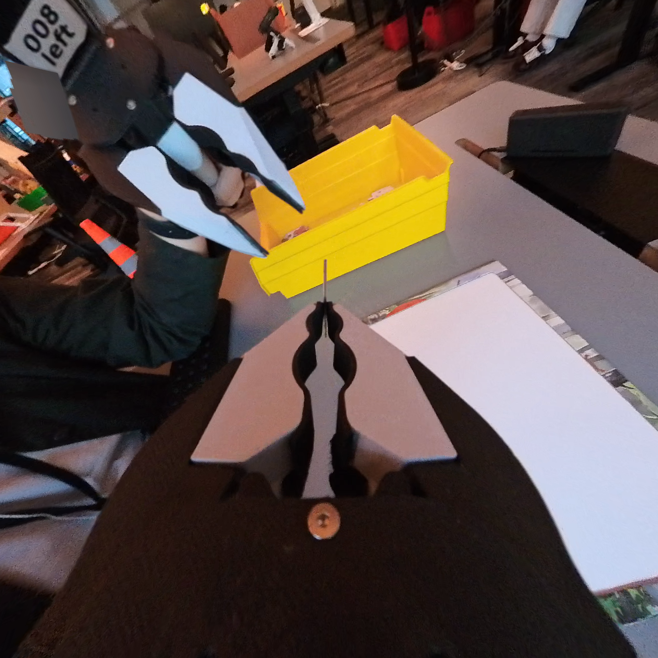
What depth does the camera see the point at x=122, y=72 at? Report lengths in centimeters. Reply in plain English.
The point at x=122, y=72 sits 16.2 centimeters from the camera.
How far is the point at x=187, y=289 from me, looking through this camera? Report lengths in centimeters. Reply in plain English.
Measured from the camera, the point at x=187, y=289 is 35.3 centimeters away.
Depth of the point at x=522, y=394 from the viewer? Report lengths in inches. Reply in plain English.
The estimated depth of the point at x=522, y=394 from the camera is 10.0 inches.
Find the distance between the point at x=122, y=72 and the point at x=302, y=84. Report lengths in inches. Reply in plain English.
The actual distance between the point at x=122, y=72 and the point at x=302, y=84 is close to 174.8 inches.
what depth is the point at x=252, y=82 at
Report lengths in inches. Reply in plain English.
The point at x=252, y=82 lies at roughly 53.0 inches from the camera.
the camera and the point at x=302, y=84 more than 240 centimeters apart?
Yes
